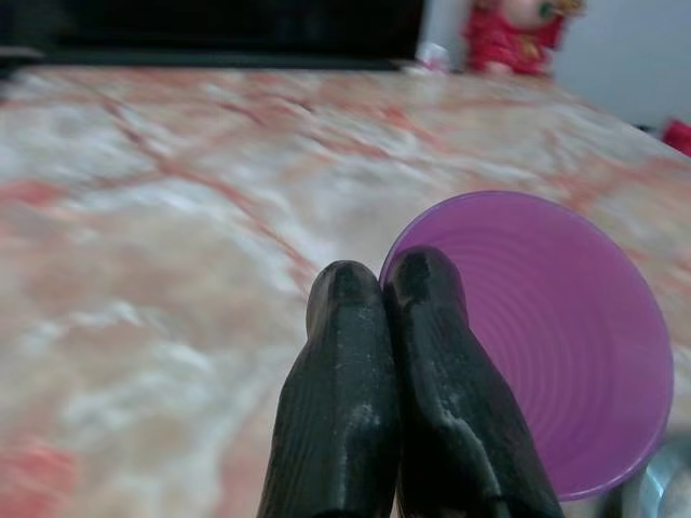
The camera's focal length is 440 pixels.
What depth would a depth sensor at the camera report for the cup located at (560, 345), in cm? -> 13.2 cm.
Which is the closer of the two, the point at (647, 157) or the point at (110, 313)? -> The point at (110, 313).
Now find how far the point at (194, 269) is from the cup located at (560, 345). Use cm. -> 26.0 cm.
I want to know how far the point at (53, 123) is from the point at (18, 205). Use cm. -> 17.9 cm.
How far does the point at (194, 269) lie from the point of view of this shot, in cm? -> 32.1 cm.
Pick the farther one: the point at (18, 205) or the point at (53, 123). -> The point at (53, 123).
Estimate the camera's range to the point at (267, 141). Use cm. -> 50.1 cm.
What depth does the camera see the point at (94, 185) at, in cm? -> 39.9 cm.
